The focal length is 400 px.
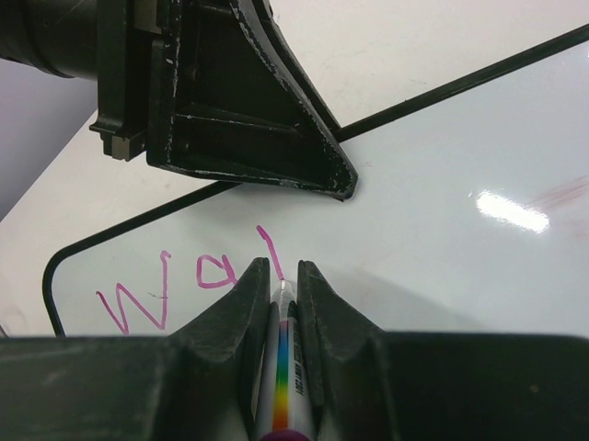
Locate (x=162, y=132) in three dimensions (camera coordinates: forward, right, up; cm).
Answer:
(15.3, -5.1, 3.4)

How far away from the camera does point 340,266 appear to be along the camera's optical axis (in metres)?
0.182

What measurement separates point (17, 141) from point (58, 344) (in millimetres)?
671

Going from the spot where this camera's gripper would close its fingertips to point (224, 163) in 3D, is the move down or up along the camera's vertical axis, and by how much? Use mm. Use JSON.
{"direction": "up", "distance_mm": 42}

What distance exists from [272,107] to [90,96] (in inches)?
22.65

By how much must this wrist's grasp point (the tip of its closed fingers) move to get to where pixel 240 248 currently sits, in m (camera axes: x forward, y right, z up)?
(0.042, -0.022, 0.005)

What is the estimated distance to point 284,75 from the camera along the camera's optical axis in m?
0.152

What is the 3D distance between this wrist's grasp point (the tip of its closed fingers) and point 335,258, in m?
0.040

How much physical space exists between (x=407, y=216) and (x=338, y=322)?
0.100 metres

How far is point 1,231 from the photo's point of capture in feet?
1.765

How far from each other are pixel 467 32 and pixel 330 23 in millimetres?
160

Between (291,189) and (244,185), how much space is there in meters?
0.023

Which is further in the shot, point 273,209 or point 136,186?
point 136,186

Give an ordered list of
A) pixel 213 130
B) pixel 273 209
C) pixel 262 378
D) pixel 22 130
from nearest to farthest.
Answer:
pixel 262 378 < pixel 213 130 < pixel 273 209 < pixel 22 130

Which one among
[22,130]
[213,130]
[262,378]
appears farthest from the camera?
[22,130]

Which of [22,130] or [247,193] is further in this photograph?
[22,130]

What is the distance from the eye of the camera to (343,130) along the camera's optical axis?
17.8 cm

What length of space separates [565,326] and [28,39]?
24.0 cm

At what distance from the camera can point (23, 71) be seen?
0.538 meters

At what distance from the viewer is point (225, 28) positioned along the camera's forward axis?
0.144 meters

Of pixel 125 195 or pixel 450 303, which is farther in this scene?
pixel 125 195

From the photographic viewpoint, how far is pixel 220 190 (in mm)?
193

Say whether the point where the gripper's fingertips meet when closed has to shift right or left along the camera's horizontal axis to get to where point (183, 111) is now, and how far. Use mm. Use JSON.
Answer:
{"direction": "left", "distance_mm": 39}

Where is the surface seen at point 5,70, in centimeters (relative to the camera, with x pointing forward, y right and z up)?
(52.2, -38.5, 20.0)

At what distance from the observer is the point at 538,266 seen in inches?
6.42

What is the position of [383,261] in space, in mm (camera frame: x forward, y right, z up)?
(178, 39, -18)

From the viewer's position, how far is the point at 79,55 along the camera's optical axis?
15.2 cm
